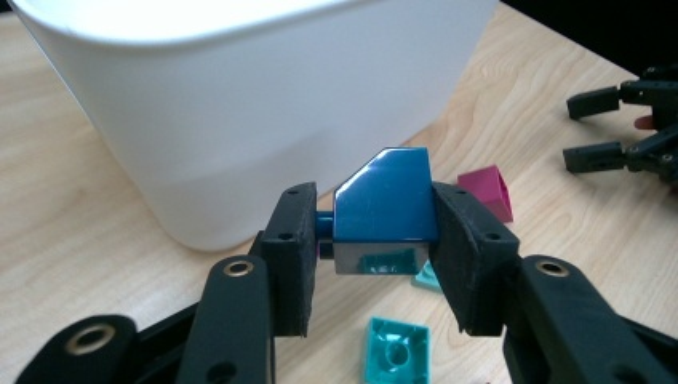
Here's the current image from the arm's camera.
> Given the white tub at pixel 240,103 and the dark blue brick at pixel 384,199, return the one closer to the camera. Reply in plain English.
Should be the dark blue brick.
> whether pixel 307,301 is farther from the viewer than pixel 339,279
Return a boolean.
false
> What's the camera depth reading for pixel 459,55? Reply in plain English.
229 millimetres from the camera.
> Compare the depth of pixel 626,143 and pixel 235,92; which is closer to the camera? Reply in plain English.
Pixel 235,92 is nearer.
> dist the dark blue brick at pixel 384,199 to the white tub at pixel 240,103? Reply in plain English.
Just about 63 millimetres.
